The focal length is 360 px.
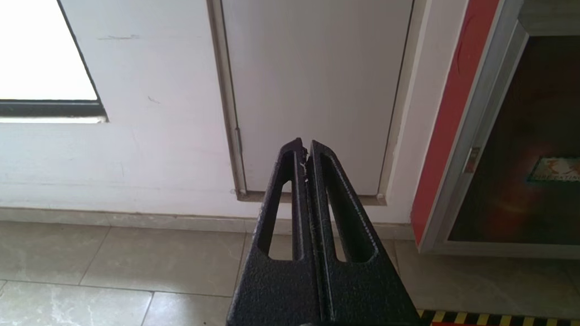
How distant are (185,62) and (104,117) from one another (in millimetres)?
395

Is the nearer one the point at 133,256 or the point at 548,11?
the point at 548,11

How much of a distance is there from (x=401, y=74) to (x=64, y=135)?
1175 mm

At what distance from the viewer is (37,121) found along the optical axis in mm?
1239

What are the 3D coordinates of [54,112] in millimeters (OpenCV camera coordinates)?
(-848, -184, 1254)

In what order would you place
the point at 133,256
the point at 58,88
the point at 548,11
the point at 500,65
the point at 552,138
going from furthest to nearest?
1. the point at 133,256
2. the point at 58,88
3. the point at 552,138
4. the point at 500,65
5. the point at 548,11

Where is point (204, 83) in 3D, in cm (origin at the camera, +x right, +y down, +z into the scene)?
(-26.6, -24.5, 110.3)

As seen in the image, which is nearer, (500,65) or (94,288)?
(500,65)

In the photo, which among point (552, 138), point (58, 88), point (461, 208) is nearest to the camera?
point (552, 138)

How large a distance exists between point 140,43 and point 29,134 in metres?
0.631

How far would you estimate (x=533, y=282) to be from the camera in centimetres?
131.9

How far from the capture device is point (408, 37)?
1.015 m

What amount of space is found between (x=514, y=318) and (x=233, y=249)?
1.026m

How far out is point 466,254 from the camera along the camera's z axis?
1244mm

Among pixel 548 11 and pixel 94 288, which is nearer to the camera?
pixel 548 11

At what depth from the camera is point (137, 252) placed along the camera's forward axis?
4.776ft

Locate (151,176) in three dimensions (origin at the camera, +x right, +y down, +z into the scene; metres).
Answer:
(-0.537, 0.049, 1.369)

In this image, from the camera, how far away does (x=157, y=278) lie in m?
1.364

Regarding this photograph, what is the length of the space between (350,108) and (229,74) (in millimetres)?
397

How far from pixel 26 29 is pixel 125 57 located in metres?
0.360

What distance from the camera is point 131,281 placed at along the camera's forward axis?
135.8 centimetres

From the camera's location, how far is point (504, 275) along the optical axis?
4.401 ft

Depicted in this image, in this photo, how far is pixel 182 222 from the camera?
4.951 ft
